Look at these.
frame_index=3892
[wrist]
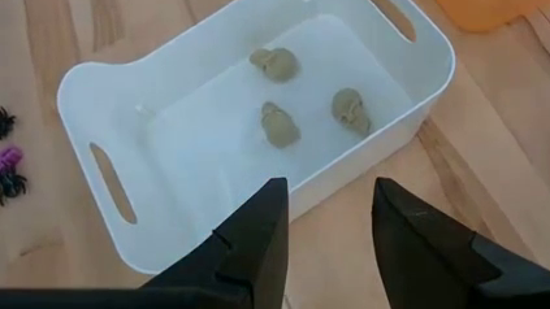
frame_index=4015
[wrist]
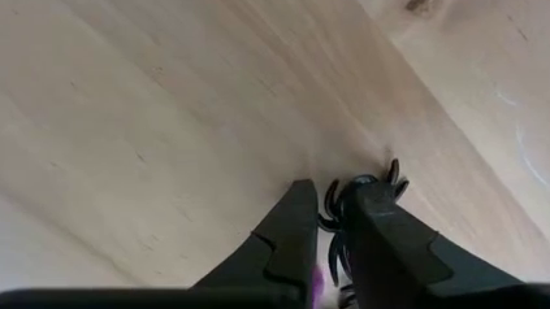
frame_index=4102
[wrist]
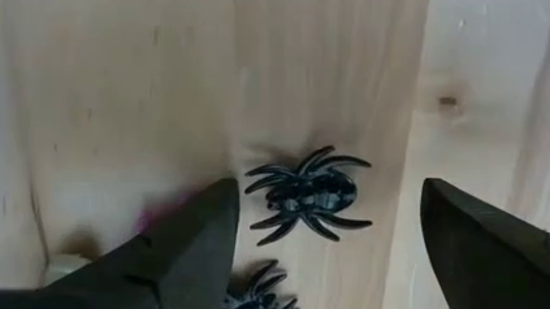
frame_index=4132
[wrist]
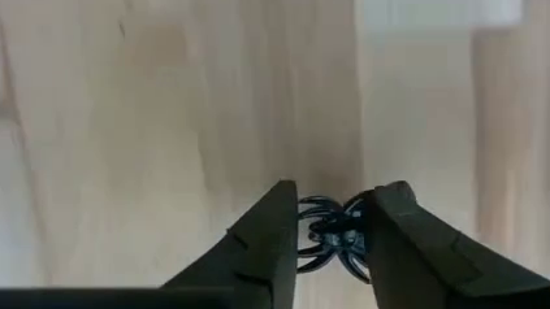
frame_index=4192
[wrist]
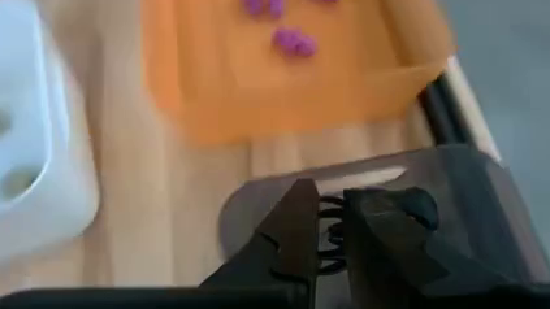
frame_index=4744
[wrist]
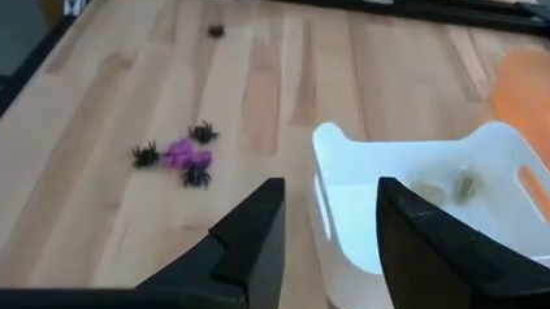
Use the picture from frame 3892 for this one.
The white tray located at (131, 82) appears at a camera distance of 11 inches.
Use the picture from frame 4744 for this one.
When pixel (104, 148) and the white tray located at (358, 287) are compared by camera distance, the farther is pixel (104, 148).
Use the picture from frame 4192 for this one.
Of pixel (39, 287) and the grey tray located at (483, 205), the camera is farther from pixel (39, 287).
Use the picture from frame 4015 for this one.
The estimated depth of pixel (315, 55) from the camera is 4 inches.
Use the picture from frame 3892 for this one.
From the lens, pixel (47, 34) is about 15 inches away.
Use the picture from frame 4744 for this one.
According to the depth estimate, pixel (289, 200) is 15 inches from the camera.
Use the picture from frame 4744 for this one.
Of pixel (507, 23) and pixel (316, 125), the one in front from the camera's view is pixel (316, 125).
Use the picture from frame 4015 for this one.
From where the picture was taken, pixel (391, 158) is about 4 inches away.
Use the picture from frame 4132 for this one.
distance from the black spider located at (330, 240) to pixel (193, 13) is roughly 3 inches
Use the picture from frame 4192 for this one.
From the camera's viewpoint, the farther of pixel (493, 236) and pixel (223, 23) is pixel (223, 23).
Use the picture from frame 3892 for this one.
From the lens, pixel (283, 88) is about 12 inches away.
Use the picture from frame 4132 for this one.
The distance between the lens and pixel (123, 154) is 5 inches.
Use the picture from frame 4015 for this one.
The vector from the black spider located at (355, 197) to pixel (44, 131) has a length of 3 inches.
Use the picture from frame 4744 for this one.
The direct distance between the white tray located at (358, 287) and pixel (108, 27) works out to 18 inches.
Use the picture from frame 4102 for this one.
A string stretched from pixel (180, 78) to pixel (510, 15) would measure 3 inches.
